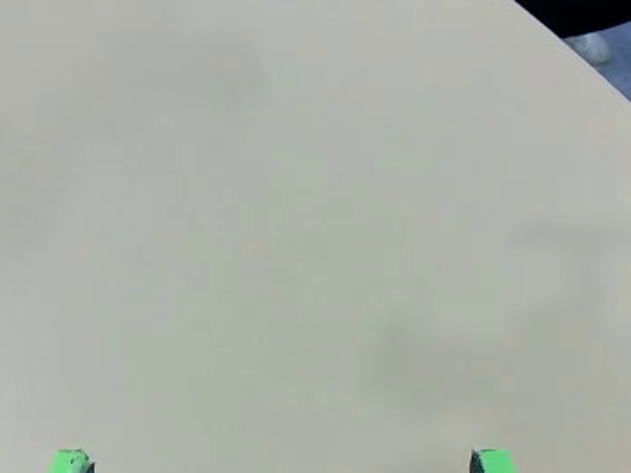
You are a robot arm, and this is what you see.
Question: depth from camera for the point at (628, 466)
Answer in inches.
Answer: The range from the camera to the point at (628, 466) is 16.0 inches.

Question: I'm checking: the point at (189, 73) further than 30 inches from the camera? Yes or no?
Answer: No.

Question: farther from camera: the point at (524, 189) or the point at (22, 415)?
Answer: Looking at the point at (524, 189) and the point at (22, 415), the one further back is the point at (524, 189).

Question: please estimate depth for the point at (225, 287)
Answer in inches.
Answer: In camera coordinates, the point at (225, 287) has a depth of 15.7 inches.

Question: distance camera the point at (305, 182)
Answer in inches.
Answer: The range from the camera to the point at (305, 182) is 16.4 inches.

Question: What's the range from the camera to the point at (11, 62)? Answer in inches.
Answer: Looking through the camera, the point at (11, 62) is about 15.9 inches away.

